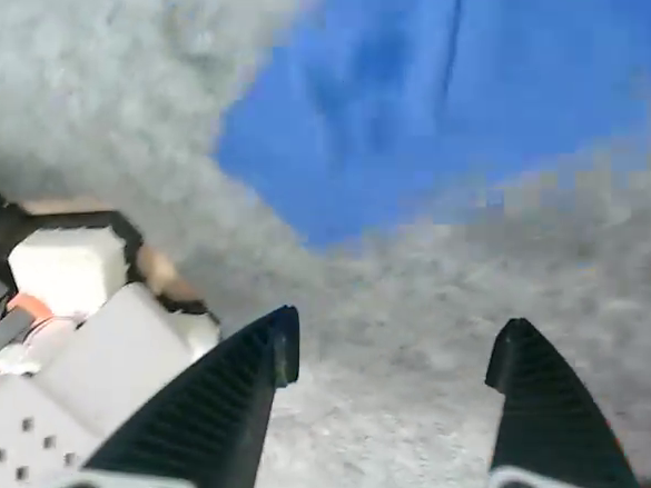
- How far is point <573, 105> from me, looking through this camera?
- about 12.3 centimeters
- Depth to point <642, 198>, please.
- about 13.2 centimeters
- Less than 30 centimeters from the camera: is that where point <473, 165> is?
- yes
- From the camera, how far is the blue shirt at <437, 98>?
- about 13.3 centimeters
